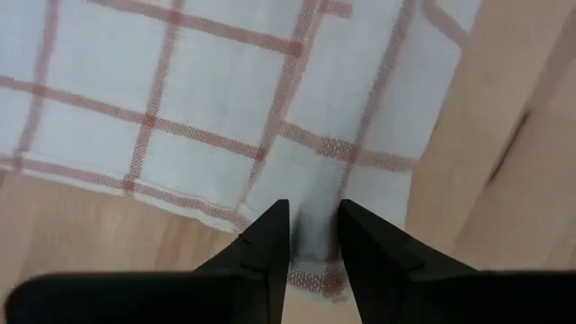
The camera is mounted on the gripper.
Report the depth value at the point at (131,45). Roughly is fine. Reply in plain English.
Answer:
Roughly 153mm from the viewpoint.
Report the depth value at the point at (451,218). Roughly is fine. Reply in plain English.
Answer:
Roughly 149mm from the viewpoint.
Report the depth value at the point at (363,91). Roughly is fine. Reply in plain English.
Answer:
Roughly 109mm from the viewpoint.
